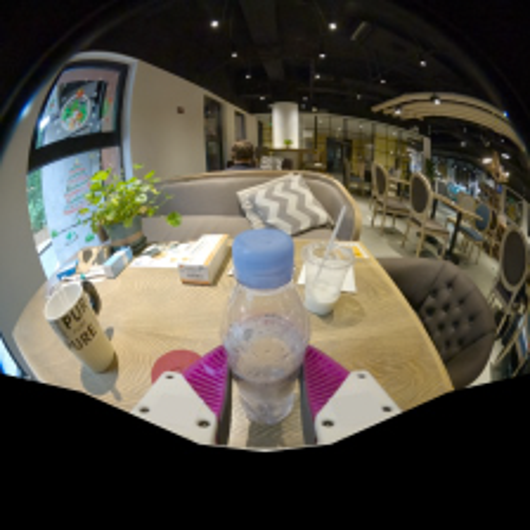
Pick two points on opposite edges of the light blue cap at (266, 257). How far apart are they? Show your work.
Physical size ≈ 2.7 cm
Edge pixels: (233, 257), (292, 257)
Size in the image = 292 - 233 = 59 px
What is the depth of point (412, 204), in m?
1.901
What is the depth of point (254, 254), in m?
0.087
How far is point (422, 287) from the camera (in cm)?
63.7
